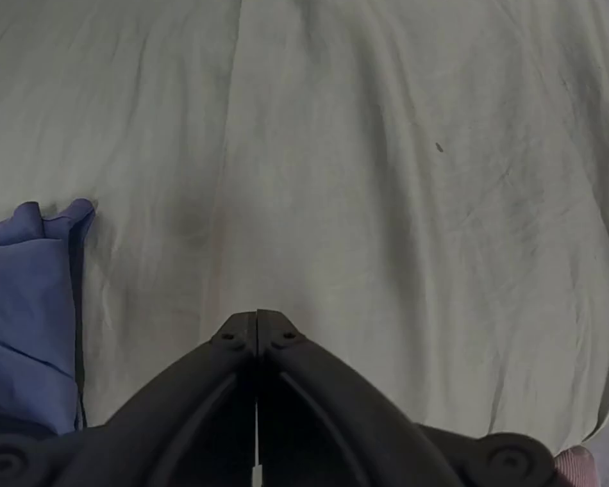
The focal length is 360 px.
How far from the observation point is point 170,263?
20.3 cm

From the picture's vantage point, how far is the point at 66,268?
19.5 cm

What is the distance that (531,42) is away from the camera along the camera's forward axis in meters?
0.203

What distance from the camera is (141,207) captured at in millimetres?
220

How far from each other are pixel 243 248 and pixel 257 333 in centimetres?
10.2

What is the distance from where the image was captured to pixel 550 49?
19.8 cm

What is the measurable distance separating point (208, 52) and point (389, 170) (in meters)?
0.179

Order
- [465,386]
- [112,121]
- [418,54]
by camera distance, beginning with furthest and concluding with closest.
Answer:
[112,121] > [418,54] > [465,386]

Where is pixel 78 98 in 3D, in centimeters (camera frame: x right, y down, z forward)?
(-21.1, -13.0, 27.5)

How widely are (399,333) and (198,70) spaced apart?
9.18 inches

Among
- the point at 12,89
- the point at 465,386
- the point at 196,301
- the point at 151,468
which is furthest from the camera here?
the point at 12,89

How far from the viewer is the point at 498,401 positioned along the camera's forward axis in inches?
5.92

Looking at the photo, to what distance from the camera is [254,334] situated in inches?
3.94

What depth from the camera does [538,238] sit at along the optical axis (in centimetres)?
16.8

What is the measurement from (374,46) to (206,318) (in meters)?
0.206

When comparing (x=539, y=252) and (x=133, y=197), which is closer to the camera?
(x=539, y=252)

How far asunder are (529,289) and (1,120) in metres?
0.506

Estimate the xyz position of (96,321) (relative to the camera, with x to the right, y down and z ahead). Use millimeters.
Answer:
(-125, 54, 199)

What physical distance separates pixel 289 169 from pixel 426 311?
0.109m

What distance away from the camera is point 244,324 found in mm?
106

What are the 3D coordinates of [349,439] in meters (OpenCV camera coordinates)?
(0.009, 0.037, 0.064)

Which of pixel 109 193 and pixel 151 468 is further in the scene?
pixel 109 193

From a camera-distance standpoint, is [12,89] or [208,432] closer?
[208,432]
